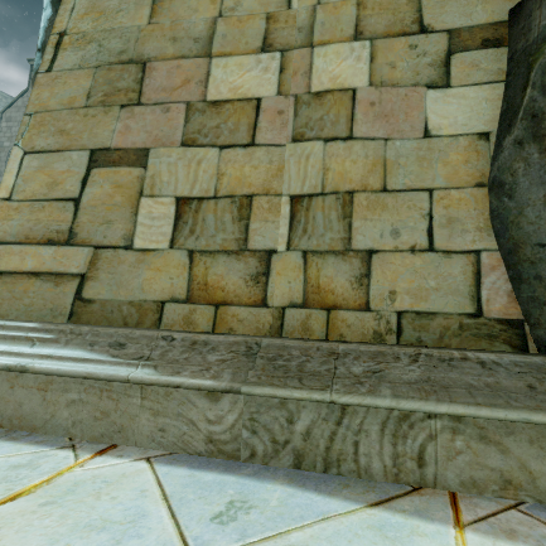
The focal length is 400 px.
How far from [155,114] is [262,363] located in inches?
70.5

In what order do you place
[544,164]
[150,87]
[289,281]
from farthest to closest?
[150,87] → [289,281] → [544,164]

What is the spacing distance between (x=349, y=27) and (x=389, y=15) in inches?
9.7

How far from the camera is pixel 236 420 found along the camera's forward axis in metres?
1.92

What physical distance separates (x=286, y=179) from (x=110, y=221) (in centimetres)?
118

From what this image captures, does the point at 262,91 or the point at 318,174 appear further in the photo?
the point at 262,91

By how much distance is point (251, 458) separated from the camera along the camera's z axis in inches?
74.6

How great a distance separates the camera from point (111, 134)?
2778 mm

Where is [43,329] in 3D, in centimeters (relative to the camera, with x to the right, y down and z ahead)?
(-128, 30, 253)

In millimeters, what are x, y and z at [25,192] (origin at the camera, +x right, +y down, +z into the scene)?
(-1670, -576, 2937)

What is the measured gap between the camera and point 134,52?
9.28 feet

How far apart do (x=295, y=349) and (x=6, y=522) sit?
115 centimetres

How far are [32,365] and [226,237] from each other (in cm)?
115

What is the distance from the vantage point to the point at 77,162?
112 inches

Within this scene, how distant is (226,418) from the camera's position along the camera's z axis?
1.94 metres

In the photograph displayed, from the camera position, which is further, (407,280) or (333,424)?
(407,280)

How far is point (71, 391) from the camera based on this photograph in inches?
87.5

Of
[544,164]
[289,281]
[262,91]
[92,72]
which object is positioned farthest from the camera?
[92,72]

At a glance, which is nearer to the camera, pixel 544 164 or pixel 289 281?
pixel 544 164

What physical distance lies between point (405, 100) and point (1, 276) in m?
2.79

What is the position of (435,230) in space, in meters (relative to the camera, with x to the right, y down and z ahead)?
(0.85, -0.23, 2.00)

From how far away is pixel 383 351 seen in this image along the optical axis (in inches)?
74.3

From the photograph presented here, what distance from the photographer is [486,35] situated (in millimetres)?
2021
